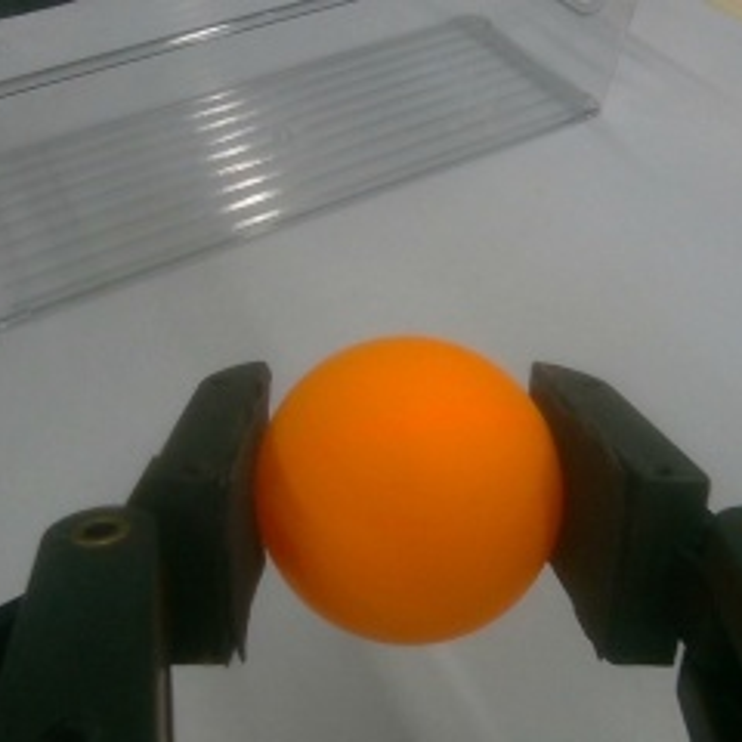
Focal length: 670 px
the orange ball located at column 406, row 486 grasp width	3.6 centimetres
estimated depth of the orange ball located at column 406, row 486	6.7 centimetres
